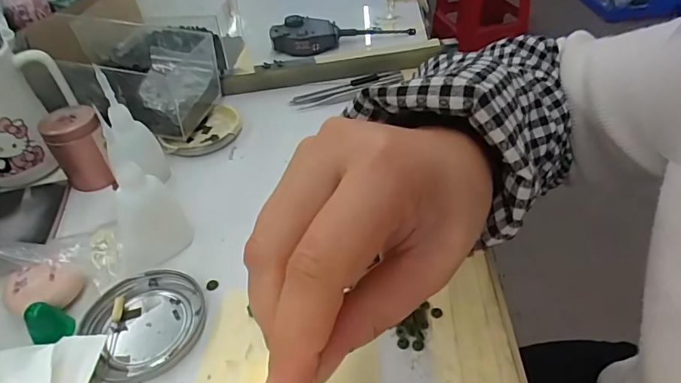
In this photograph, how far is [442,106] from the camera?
7.51 inches

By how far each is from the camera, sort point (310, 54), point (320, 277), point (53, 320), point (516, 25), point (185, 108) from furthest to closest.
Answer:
point (516, 25) → point (310, 54) → point (185, 108) → point (53, 320) → point (320, 277)

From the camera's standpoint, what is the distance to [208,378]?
0.938ft

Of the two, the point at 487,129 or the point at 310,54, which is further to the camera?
the point at 310,54

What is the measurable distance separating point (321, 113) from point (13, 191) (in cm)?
29.3

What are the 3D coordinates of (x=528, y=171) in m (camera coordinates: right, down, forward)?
(0.075, -0.008, 0.183)

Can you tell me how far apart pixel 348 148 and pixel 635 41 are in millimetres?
241

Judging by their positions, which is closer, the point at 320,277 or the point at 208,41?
the point at 320,277

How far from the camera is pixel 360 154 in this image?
14.4 centimetres

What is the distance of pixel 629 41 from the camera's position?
286 mm

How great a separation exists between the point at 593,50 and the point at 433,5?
83.45 inches

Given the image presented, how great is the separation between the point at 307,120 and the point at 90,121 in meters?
0.198

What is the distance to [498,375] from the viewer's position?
0.889ft

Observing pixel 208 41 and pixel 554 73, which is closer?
pixel 554 73

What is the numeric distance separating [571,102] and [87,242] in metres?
0.357

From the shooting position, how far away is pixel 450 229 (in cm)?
16.3

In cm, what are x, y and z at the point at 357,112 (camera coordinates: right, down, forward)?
(0.8, -3.7, 21.7)

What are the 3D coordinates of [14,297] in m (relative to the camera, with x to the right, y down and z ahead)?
(-0.218, 0.071, 0.320)

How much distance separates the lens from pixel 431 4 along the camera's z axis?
218.8 centimetres

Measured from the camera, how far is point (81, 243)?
0.346 metres

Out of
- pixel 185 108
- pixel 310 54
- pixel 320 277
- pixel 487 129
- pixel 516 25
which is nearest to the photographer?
pixel 320 277

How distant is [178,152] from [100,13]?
31.6cm

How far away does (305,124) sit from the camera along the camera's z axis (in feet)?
1.574
